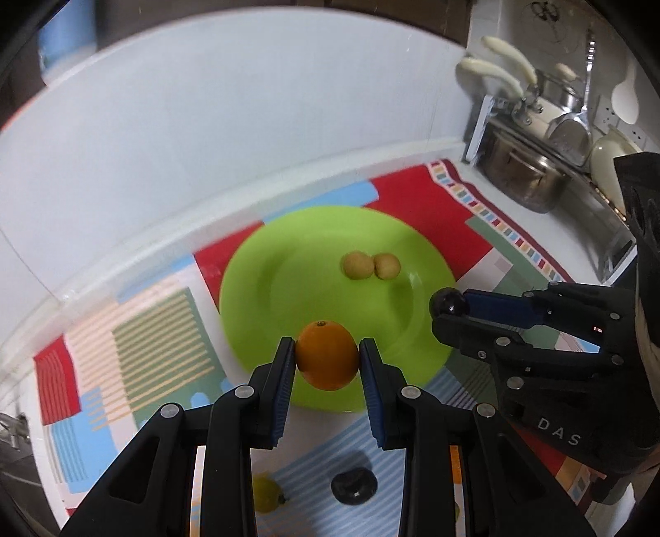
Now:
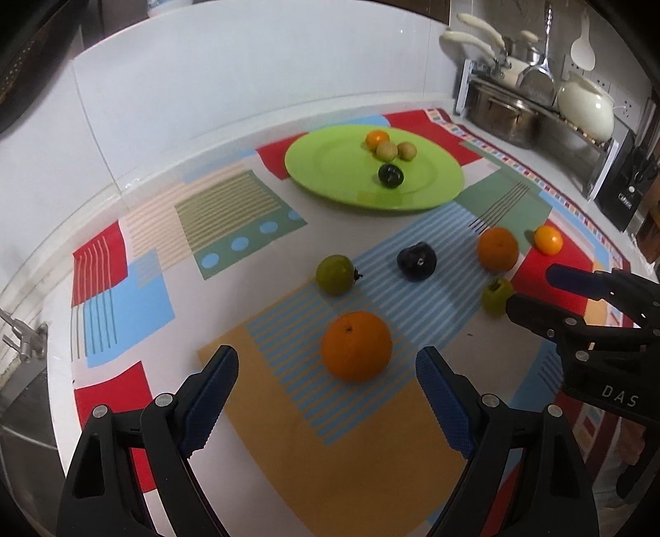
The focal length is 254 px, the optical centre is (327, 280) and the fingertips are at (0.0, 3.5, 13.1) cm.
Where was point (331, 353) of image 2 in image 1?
out of view
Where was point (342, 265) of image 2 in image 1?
[266, 494]
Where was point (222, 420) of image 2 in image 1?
out of view
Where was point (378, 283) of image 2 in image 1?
[307, 506]
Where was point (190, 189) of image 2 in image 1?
[124, 312]
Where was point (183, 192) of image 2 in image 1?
[118, 314]
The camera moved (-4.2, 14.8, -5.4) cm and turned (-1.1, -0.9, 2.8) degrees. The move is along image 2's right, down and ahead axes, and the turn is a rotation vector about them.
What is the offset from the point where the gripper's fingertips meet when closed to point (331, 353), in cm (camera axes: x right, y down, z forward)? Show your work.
In image 1: out of view, so can't triangulate
Depth ≈ 13.1 cm
Right of the camera = (x − centre x) × depth ÷ focal length = (331 − 327) × 13.1 ÷ 254 = 0.2 cm
Down from the camera = (y − centre y) × depth ÷ focal length = (353 − 280) × 13.1 ÷ 254 = 3.8 cm
From the fingertips = (right, down, depth) − fingertips = (0.2, 3.8, 13.1) − (0.0, 3.5, 13.1) = (0.2, 0.3, 0.0) cm
Between the fingers? yes
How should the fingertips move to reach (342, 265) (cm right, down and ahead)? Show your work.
In image 1: (266, 494)
Lens distortion: too large to triangulate
Depth ≈ 17.2 cm
Right of the camera = (x − centre x) × depth ÷ focal length = (342 − 327) × 17.2 ÷ 254 = 1.0 cm
Down from the camera = (y − centre y) × depth ÷ focal length = (265 − 280) × 17.2 ÷ 254 = -1.0 cm
From the fingertips = (right, down, depth) − fingertips = (1.0, -1.0, 17.2) − (0.0, 3.5, 13.1) = (1.0, -4.5, 4.1) cm
Between the fingers? no
